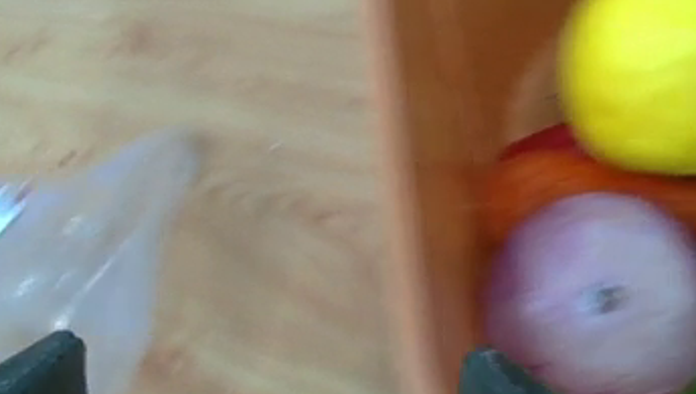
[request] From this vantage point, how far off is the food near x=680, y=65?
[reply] Approximately 277 mm.
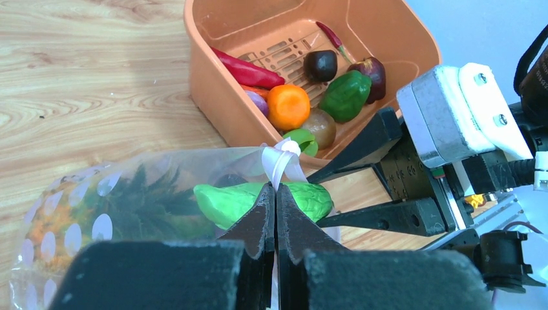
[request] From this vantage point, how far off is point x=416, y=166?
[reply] Approximately 178 mm.
